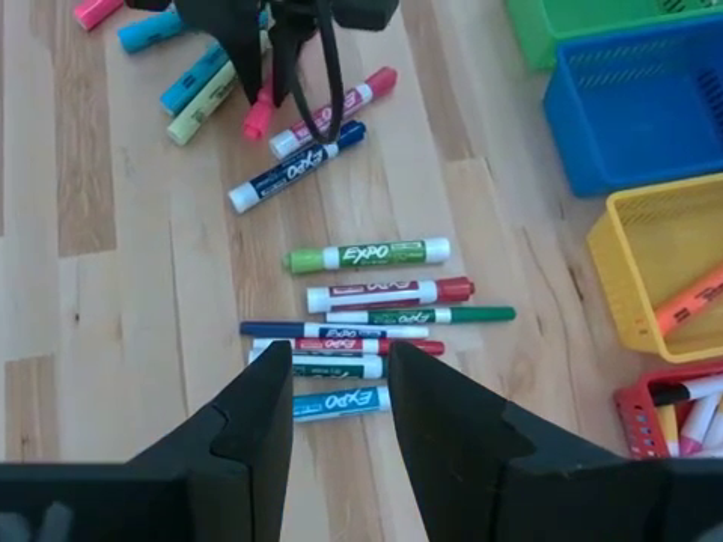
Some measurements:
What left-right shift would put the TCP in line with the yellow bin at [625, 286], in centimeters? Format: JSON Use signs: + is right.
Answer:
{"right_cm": 21.1}
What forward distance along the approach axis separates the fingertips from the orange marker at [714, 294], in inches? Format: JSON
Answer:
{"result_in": 8.6}
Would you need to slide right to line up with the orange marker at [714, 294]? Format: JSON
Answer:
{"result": true}
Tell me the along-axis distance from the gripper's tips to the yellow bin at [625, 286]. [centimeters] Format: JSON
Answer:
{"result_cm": 20.6}
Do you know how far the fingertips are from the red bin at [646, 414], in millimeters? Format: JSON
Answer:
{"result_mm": 289}
